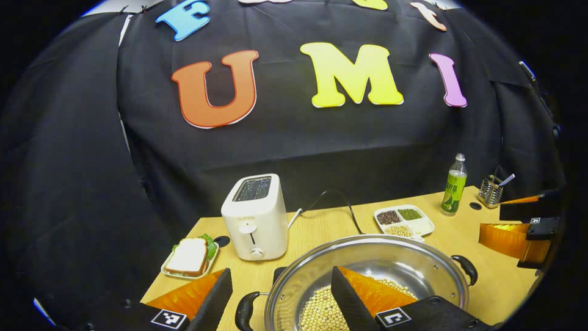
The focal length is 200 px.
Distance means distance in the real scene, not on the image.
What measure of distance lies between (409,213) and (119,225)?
36.77 inches

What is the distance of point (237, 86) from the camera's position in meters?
0.56

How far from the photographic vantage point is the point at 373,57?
1.810ft

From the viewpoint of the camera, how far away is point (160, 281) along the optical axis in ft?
1.00

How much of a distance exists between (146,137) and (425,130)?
1028 mm

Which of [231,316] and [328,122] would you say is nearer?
[231,316]

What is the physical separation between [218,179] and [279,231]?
0.34 meters

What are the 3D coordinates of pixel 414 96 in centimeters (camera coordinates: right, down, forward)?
(44.0, -30.4, 58.0)

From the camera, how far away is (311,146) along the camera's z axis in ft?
2.02

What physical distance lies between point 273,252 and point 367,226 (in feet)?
0.87

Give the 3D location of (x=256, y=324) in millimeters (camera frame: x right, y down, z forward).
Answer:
(-59, 297, 216)

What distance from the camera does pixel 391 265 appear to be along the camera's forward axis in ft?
0.82

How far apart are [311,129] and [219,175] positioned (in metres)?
0.34

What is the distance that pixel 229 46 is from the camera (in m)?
0.53

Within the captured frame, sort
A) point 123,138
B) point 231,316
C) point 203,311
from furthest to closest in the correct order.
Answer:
point 123,138 → point 231,316 → point 203,311

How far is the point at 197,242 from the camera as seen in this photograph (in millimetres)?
403

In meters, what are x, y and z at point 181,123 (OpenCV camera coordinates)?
(-0.371, -0.174, 0.566)

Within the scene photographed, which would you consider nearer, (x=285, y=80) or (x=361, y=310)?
(x=361, y=310)

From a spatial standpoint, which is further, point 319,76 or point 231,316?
point 319,76

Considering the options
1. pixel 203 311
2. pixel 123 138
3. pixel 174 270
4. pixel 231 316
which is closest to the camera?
pixel 203 311

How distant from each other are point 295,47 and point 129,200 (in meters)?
0.82

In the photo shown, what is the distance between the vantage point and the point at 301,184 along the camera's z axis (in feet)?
2.10

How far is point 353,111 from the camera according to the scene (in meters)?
0.59
